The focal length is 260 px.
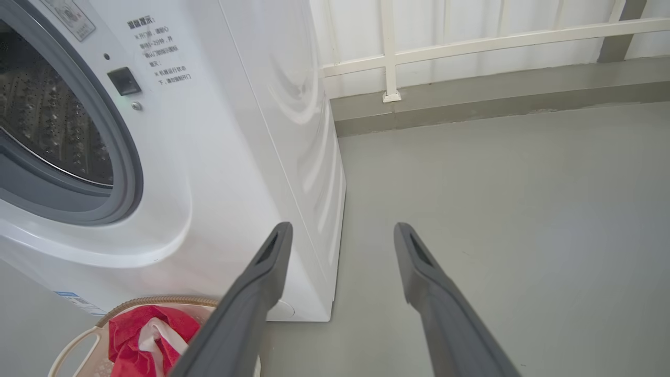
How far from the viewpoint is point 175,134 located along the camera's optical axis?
9.40 inches

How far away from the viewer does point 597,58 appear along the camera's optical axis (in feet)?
3.322

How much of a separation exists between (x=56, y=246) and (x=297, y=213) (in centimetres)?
43.0

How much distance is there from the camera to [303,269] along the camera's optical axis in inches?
14.64

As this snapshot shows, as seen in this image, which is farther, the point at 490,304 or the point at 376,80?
the point at 376,80

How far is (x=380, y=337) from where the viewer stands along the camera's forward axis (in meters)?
0.470

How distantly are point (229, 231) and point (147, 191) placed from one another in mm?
116

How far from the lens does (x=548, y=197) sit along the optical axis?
2.111 feet

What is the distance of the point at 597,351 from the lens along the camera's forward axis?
38.1 cm

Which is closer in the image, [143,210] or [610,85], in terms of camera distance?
[143,210]

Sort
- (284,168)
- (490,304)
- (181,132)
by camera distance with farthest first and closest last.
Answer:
(490,304) > (284,168) > (181,132)

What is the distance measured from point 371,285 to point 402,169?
45.7 cm

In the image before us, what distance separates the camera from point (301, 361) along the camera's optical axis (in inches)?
18.34

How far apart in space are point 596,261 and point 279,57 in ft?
2.240

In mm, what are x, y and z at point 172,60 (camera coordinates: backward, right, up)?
(-195, -125, 115)

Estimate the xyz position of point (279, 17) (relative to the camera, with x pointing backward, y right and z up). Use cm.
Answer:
(-33.4, -7.4, 25.3)

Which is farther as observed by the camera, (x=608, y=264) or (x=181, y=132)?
(x=608, y=264)

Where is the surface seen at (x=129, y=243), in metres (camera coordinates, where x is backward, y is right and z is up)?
(-0.399, -0.326, -0.055)

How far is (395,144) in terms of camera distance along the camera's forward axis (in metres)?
1.004

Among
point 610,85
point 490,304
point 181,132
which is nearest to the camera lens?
point 181,132

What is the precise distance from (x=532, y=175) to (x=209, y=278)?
33.28 inches

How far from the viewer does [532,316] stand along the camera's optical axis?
0.443 m

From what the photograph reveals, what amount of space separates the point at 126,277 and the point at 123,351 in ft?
0.420
